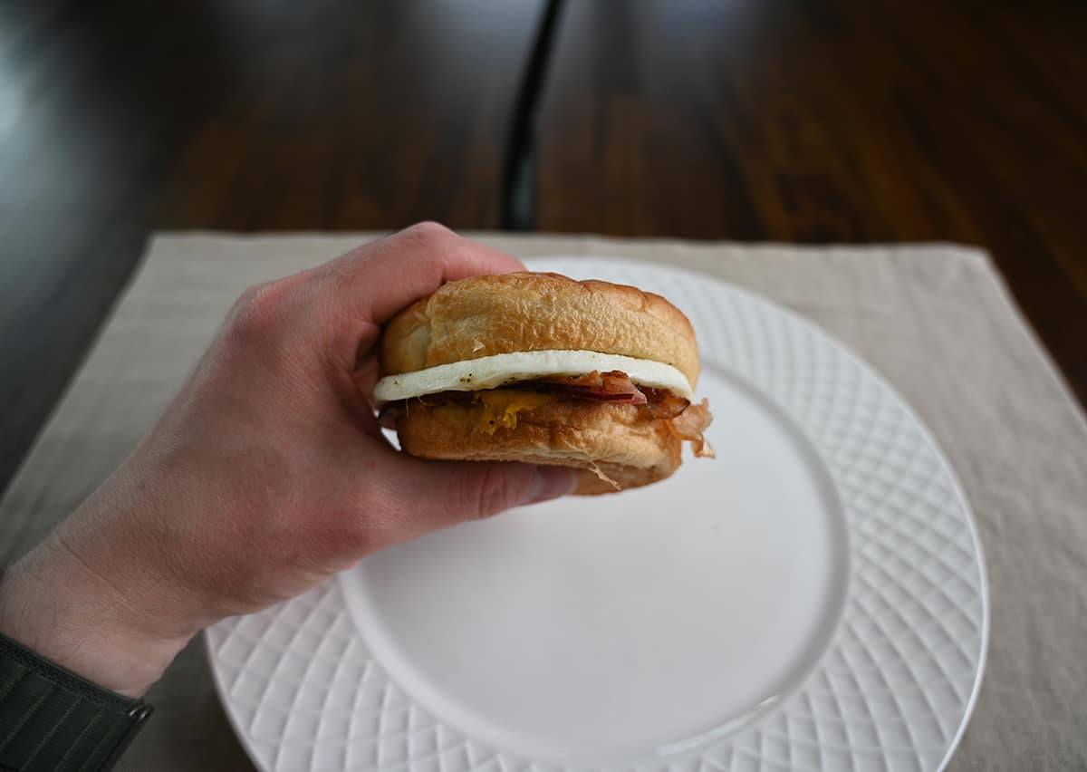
Prompt: Looking at this picture, how long is the golden brown bun crust at [537, 323]?
Response: about 8.9 centimetres

Prompt: What size is the egg white patty at [526, 371] along its longest edge?
Response: about 8.9 centimetres

Prompt: Taking depth into account, what's the distance between the bacon strip at [599, 390] and the bottom bun half at [551, 441]?
Response: about 2.1 centimetres

